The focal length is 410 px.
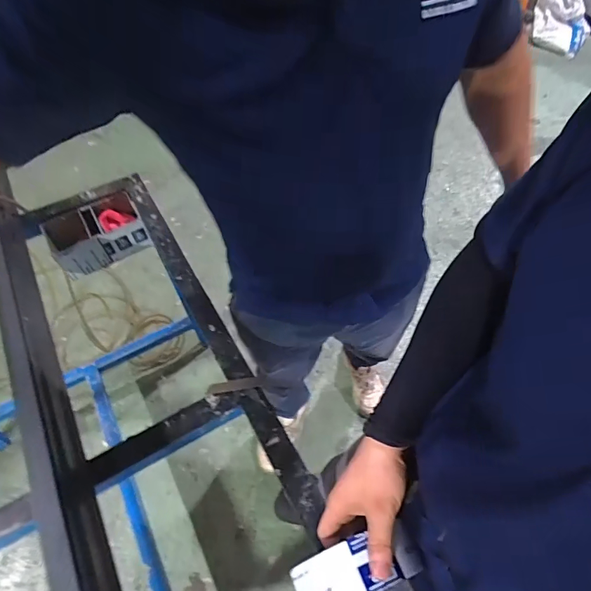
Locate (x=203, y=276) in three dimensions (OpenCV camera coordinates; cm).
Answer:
(-45.4, -9.2, 205.6)

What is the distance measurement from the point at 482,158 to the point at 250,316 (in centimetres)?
219.3

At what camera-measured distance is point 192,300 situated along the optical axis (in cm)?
79.2

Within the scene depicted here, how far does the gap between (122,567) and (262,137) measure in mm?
1331

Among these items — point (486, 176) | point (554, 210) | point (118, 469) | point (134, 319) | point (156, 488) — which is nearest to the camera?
point (554, 210)

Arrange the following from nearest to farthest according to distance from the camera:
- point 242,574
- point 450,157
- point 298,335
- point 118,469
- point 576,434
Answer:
point 576,434 < point 118,469 < point 298,335 < point 242,574 < point 450,157

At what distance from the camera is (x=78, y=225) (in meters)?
0.96

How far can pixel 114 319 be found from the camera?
68.74 inches

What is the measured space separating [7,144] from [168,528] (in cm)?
127.6

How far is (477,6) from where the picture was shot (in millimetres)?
419

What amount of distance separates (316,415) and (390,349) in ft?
1.77

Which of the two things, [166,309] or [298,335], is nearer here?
[298,335]

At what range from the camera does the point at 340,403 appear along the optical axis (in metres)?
1.53

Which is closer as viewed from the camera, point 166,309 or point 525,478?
point 525,478

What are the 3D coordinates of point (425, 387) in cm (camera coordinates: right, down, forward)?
(14.2, 10.1, 45.4)

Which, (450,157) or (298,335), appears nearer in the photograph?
(298,335)

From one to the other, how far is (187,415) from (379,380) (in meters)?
0.95

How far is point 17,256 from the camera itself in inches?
31.95

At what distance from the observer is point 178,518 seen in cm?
134.7

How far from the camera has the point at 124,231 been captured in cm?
95.6

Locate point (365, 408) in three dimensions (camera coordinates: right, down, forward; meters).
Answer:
(0.246, 0.397, 1.464)

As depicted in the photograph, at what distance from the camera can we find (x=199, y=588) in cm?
119.9

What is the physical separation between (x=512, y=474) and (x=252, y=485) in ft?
4.08
